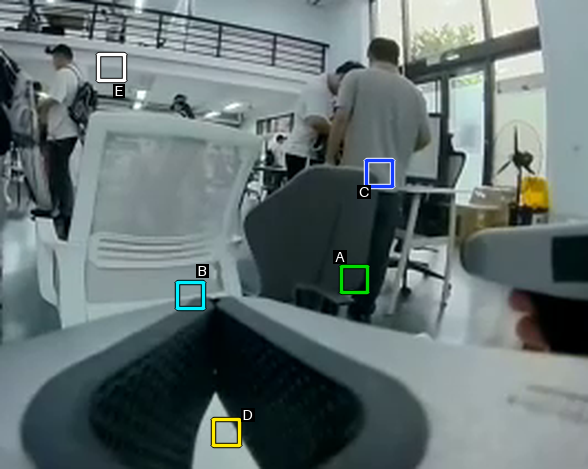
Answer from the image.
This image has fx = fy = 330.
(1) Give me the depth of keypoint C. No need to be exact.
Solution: about 5 ft
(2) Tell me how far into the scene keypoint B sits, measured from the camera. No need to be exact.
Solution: about 3 ft
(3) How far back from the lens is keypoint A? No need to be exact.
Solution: about 4 ft
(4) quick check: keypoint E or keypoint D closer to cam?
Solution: keypoint D
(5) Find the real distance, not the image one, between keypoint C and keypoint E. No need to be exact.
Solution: about 16 ft
